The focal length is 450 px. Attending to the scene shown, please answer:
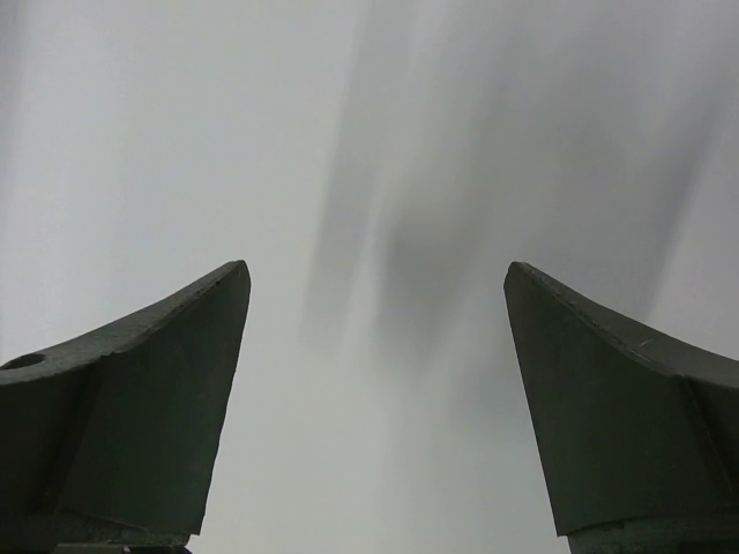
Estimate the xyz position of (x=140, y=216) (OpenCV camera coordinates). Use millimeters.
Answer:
(-167, -45, 321)

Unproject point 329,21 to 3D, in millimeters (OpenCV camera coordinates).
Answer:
(-24, -148, 255)

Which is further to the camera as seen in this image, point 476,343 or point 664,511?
point 476,343

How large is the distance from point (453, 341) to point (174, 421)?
138mm

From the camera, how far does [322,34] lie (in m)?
0.257

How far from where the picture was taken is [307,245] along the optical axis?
251 millimetres

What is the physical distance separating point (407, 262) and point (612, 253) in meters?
0.091

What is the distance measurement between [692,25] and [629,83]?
2.9 centimetres

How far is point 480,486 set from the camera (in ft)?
0.648

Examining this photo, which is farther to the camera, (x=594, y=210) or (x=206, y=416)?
(x=594, y=210)

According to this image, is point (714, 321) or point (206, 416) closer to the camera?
point (206, 416)

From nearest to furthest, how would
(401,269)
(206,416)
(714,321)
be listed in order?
1. (206,416)
2. (714,321)
3. (401,269)

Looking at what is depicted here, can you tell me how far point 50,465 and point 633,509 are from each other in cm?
9.4

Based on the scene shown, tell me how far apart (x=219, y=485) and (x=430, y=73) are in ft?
0.859

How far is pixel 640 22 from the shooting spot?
183 millimetres

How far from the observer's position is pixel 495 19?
21.1 centimetres

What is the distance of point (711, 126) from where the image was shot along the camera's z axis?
0.553 ft

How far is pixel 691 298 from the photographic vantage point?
0.167 meters

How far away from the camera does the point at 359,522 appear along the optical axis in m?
0.223

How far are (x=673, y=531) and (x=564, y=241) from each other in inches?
5.41

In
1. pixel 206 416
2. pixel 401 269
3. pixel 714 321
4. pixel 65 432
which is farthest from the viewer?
pixel 401 269

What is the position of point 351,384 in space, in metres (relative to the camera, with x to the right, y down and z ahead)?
(-0.011, 0.055, 0.231)

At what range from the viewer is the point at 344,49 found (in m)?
0.249
